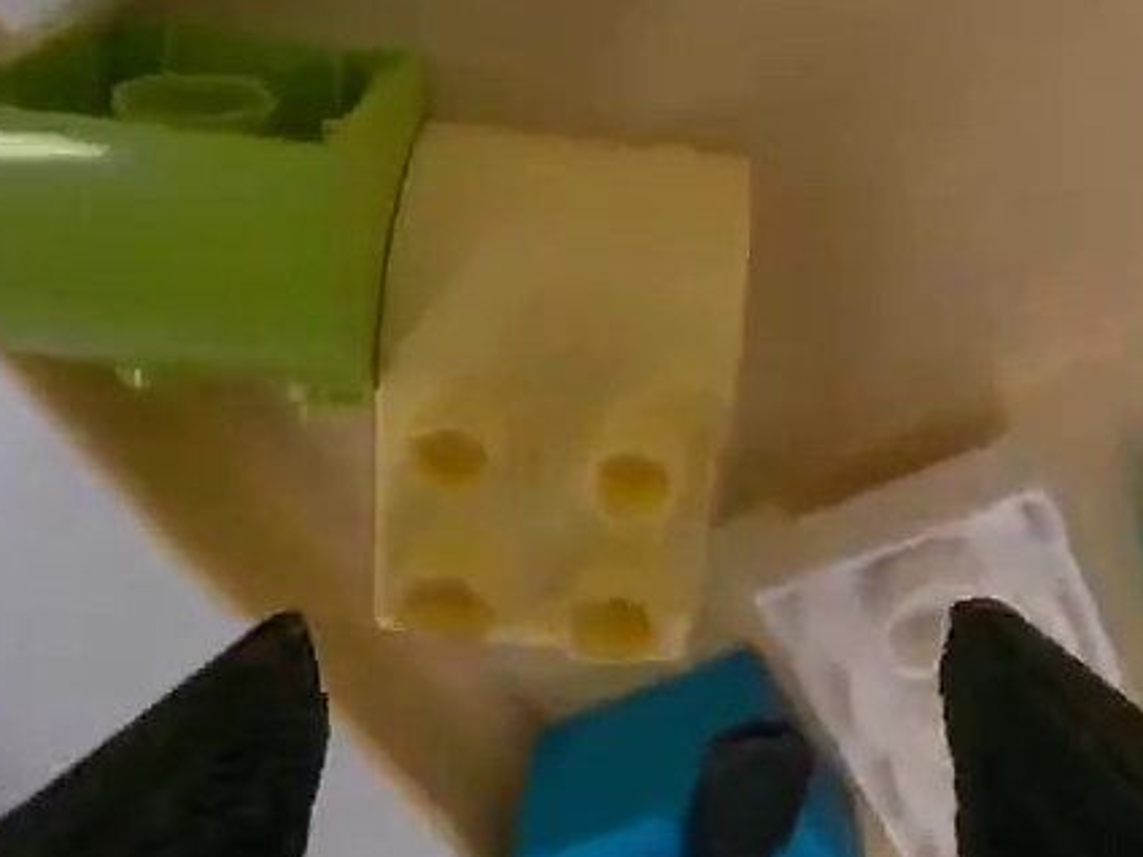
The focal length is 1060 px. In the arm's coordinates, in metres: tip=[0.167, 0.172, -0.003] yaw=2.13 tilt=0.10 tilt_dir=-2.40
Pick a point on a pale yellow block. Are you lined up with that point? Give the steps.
Pale yellow block: pixel (562, 397)
Spot straight below the gripper: (639, 597)
Gap right in the picture ≈ -0.007 m
Gap up in the picture ≈ 0.023 m
Picture right, in the arm's axes = (cos(yaw), sin(yaw)) = (cos(2.13), sin(2.13)) = (-0.531, 0.848)
Picture up, in the arm's axes = (-sin(yaw), cos(yaw)) = (-0.848, -0.531)
Move = gap right · picture right + gap up · picture up = -0.007 · (-0.531, 0.848) + 0.023 · (-0.848, -0.531) = (-0.016, -0.018) m
Goal = tip + move = (0.167, 0.172) + (-0.016, -0.018) = (0.151, 0.154) m
Distance to move = √((-0.016)² + (-0.018)²) = 0.024 m
Lined up (within 0.02 m)? 0.024 ≥ 0.02, so no
